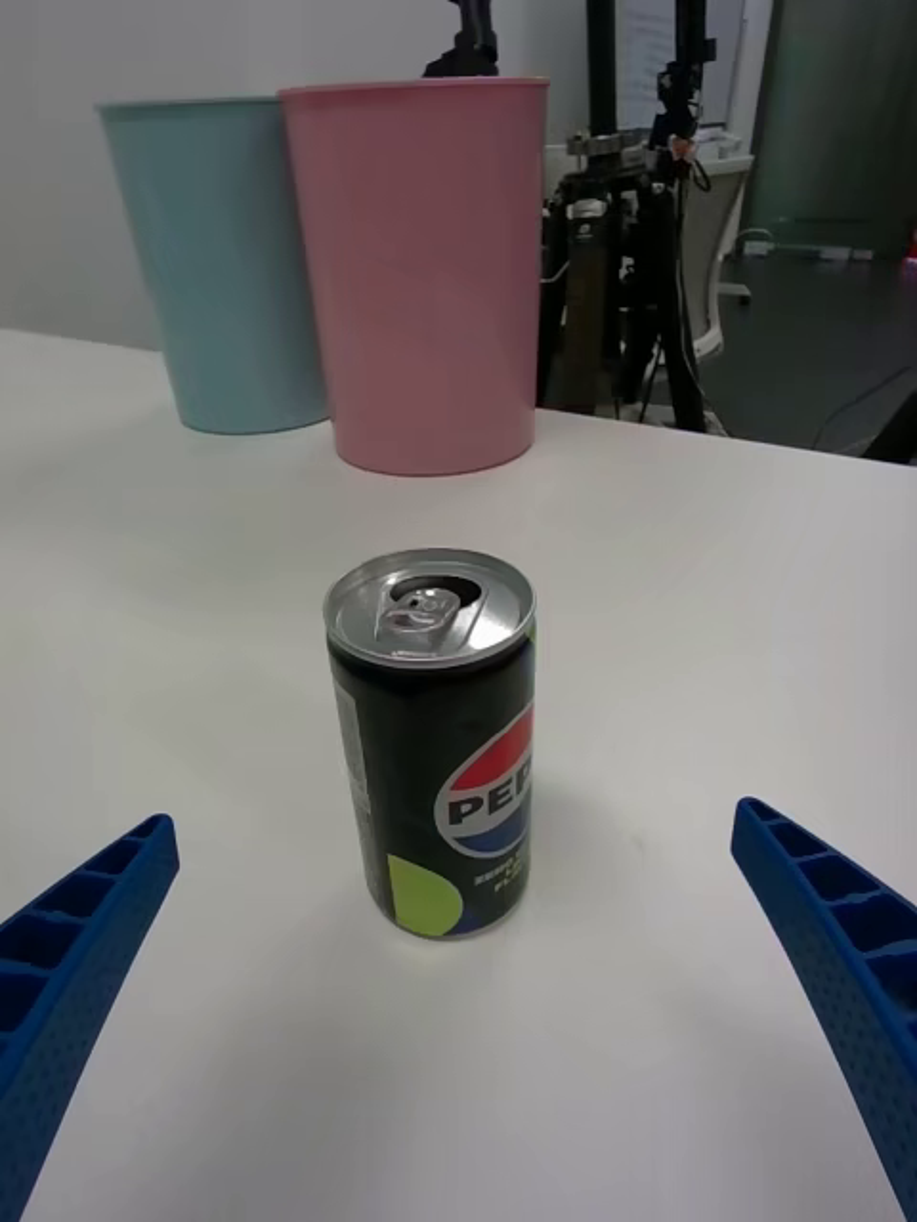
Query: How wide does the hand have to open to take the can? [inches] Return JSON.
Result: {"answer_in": 1.9}
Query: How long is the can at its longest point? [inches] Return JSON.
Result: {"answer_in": 4.4}
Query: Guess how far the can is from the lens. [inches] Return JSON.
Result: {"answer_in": 6.8}
